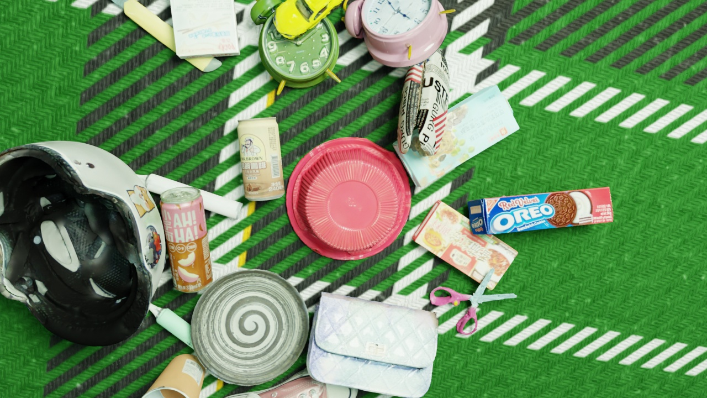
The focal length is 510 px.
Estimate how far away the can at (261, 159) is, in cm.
73.4
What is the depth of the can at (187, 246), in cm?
73.0
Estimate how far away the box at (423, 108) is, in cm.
71.0
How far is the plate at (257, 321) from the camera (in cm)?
78.2
